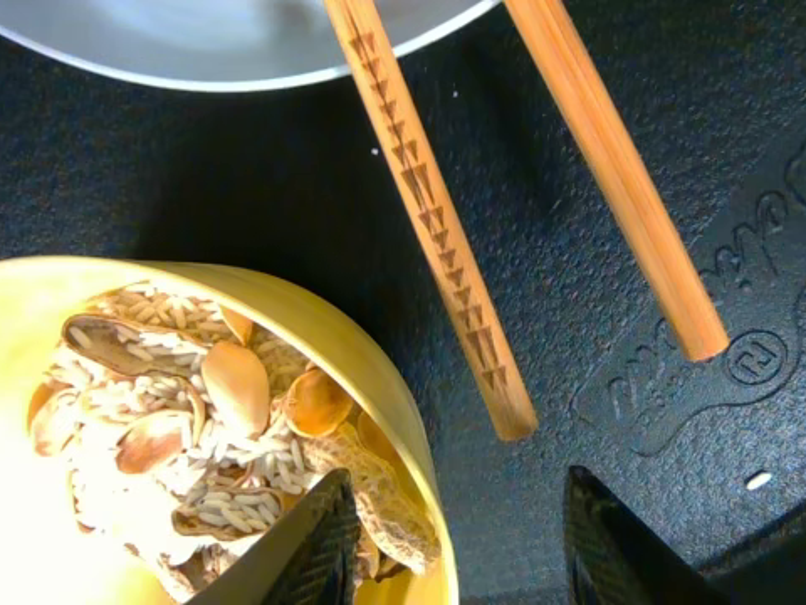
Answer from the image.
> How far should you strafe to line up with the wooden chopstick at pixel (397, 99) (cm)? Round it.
1 centimeter left
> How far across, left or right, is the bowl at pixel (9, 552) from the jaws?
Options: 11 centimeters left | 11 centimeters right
11 centimeters left
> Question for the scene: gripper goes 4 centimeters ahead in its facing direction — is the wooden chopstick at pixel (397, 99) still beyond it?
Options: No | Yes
No
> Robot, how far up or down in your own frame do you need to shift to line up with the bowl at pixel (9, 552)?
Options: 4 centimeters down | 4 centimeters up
4 centimeters down
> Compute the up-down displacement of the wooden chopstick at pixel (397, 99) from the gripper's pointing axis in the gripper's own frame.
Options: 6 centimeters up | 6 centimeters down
6 centimeters up
